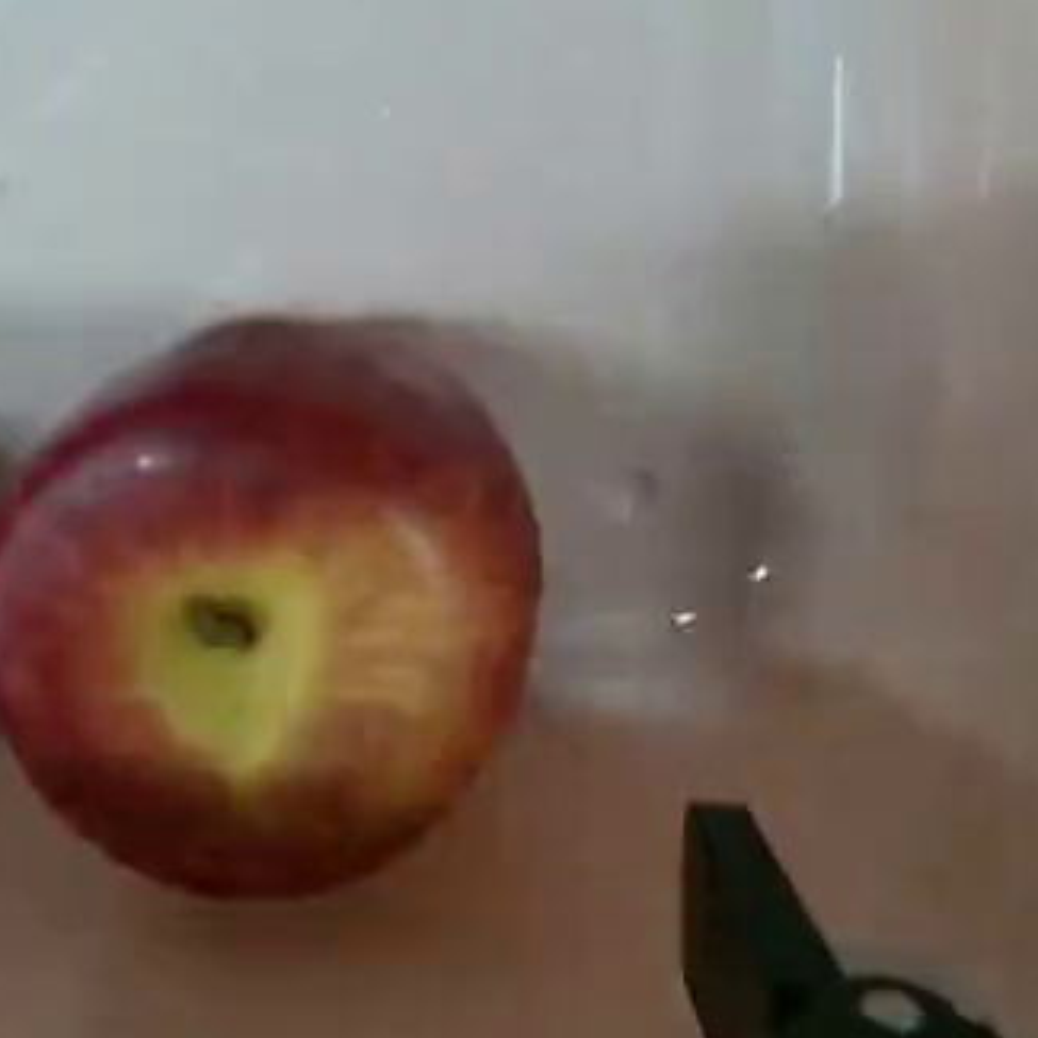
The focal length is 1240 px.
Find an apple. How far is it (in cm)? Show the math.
Position in the image: (257, 579)
Endpoints: (78, 417), (456, 794)
Apparent size = sqrt((456 - 78)^2 + (794 - 417)^2) = 534 px
Physical size: about 6.4 cm
Distance = focal length * physical size / apparent size = 1240 * 6.4 / 534 = 14.9 cm
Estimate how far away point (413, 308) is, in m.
0.199
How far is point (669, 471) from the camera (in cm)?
20.2
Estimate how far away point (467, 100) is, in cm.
19.0
